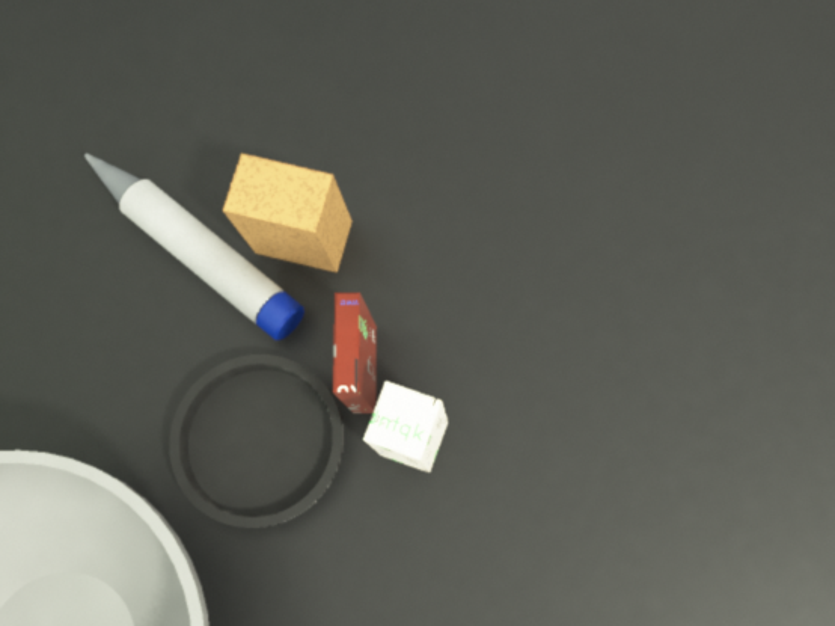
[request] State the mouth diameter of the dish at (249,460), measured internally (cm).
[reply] 6.0 cm
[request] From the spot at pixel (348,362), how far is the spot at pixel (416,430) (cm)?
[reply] 3.4 cm
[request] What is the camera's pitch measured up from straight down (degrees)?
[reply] 15°
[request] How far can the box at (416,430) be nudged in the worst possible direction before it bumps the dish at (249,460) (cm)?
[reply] 1.4 cm
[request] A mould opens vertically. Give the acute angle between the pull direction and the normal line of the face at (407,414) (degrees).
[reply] 0°
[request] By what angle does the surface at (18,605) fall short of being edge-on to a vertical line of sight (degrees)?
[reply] 90°
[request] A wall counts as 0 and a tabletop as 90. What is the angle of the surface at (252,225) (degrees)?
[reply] 0°
